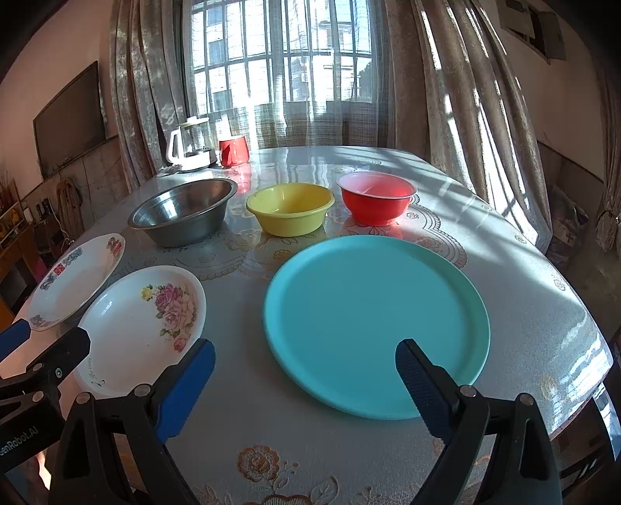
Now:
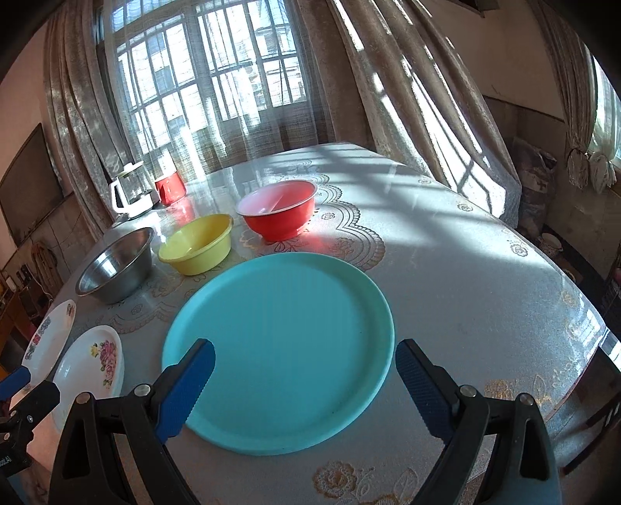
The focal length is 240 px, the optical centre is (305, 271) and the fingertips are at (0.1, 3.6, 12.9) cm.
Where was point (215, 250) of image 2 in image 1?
[315, 217]
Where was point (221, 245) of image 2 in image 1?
[322, 213]
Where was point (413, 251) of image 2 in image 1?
[486, 263]
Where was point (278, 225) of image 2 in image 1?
[375, 210]
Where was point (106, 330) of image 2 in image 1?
[176, 271]
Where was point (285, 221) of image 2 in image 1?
[383, 209]
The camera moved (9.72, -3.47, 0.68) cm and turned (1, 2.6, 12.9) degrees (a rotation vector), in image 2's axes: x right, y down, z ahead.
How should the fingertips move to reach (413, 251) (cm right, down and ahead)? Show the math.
In image 1: (486, 263)
Lens distortion: too large to triangulate
Estimated depth ≈ 25.2 cm
Right of the camera ≈ 12.3 cm
Down from the camera ≈ -2.4 cm
From the fingertips = (right, down, depth) - fingertips = (12.3, -2.4, 25.2) - (0.1, 3.6, 12.9) = (12.2, -6.0, 12.3) cm
Between the fingers? no
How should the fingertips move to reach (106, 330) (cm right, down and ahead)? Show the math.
In image 1: (176, 271)
Lens distortion: too large to triangulate
Estimated depth ≈ 20.0 cm
Right of the camera ≈ -23.1 cm
Down from the camera ≈ 6.8 cm
From the fingertips = (right, down, depth) - fingertips = (-23.1, 6.8, 20.0) - (0.1, 3.6, 12.9) = (-23.2, 3.2, 7.1) cm
Between the fingers? no
